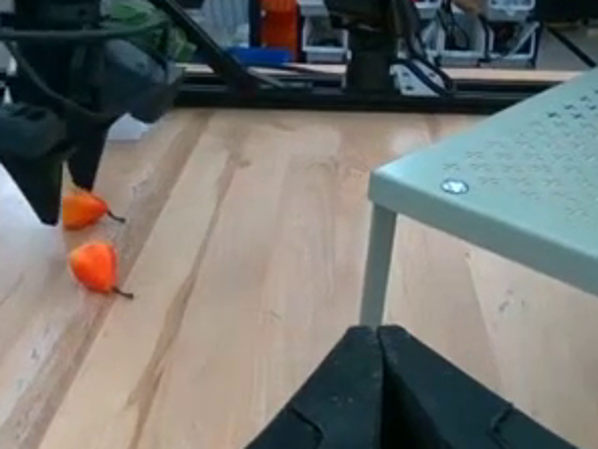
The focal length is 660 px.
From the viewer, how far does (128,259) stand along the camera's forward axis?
466 millimetres

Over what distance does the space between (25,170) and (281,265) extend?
0.187m

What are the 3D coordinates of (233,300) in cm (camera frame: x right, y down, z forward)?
(-4.2, 4.9, 42.4)

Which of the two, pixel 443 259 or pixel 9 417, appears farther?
pixel 443 259

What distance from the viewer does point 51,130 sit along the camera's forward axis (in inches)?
16.00

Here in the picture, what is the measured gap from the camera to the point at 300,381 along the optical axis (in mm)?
356

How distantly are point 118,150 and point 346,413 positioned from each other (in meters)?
0.604

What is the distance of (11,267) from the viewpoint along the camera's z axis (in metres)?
0.457

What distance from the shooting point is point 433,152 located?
247 millimetres

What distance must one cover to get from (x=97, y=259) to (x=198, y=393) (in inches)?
5.02

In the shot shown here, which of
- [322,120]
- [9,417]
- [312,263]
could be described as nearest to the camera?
[9,417]

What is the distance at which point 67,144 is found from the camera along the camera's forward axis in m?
0.453

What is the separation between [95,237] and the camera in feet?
1.620

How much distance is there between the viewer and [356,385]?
0.080 meters

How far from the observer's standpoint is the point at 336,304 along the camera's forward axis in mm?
419

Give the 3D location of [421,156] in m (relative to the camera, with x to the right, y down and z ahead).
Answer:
(0.046, -0.025, 0.243)

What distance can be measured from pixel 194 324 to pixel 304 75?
46.2 centimetres

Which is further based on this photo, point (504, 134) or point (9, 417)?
point (9, 417)

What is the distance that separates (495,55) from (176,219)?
2039 mm

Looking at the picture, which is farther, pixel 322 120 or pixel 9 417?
pixel 322 120

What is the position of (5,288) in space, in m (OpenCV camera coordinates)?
(-0.196, 0.043, 0.435)

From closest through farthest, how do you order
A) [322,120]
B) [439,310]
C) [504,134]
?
[504,134], [439,310], [322,120]

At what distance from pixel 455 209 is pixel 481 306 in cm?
22.3
